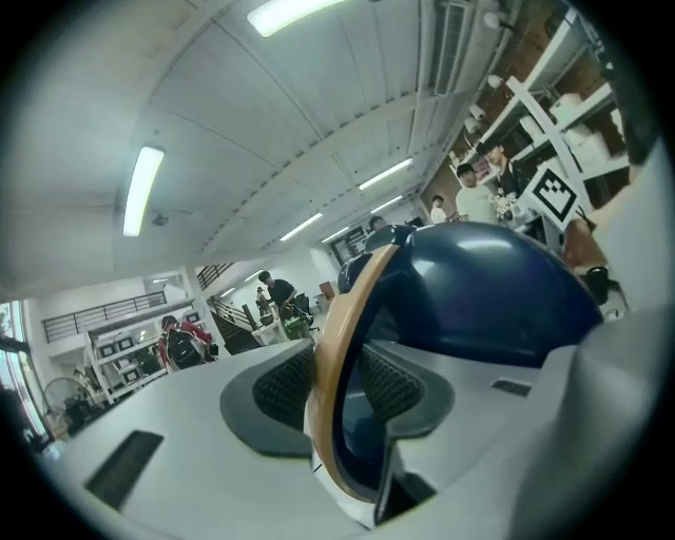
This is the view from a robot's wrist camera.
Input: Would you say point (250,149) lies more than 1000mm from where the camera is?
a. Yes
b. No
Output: a
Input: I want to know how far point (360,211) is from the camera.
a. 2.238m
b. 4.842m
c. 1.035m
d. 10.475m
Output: b
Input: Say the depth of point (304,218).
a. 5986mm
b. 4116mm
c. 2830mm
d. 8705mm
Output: b
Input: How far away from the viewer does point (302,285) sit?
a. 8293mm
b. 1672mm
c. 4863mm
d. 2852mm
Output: c
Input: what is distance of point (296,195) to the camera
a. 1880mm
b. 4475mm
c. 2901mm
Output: c
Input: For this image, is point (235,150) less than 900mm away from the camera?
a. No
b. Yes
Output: a
